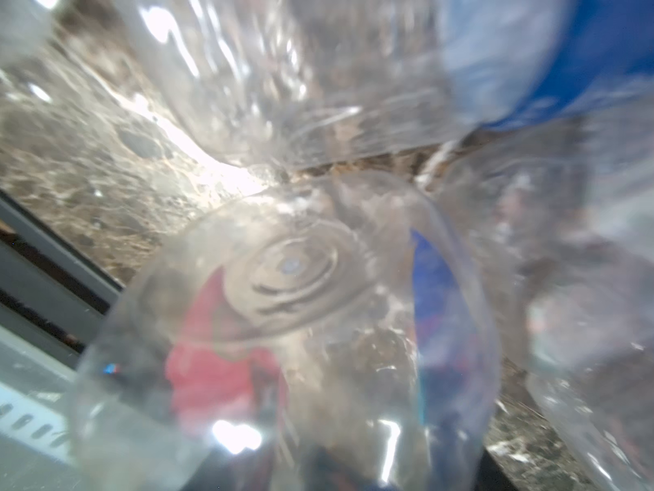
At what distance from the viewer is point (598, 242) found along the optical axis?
0.417ft

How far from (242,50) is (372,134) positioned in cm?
5.2

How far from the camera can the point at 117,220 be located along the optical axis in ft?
0.408

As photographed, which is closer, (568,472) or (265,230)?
(265,230)

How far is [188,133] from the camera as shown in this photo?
4.33 inches

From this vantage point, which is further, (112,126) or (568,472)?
(568,472)

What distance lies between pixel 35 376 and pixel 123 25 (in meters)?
0.166

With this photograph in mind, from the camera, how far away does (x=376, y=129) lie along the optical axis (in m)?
0.108

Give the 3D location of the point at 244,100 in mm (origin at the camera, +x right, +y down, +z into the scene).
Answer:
(-30, -49, 105)

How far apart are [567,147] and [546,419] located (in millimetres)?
181

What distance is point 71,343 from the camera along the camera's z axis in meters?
0.150

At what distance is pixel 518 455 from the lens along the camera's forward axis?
7.86 inches

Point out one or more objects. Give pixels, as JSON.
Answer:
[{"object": "clear blue-capped bottle", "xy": [286, 340]}]

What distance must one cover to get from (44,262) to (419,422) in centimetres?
16.7

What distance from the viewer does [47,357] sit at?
0.492 ft

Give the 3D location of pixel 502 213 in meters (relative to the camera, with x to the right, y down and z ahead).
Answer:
(0.082, -0.014, 0.122)

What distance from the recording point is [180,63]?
10.1 centimetres
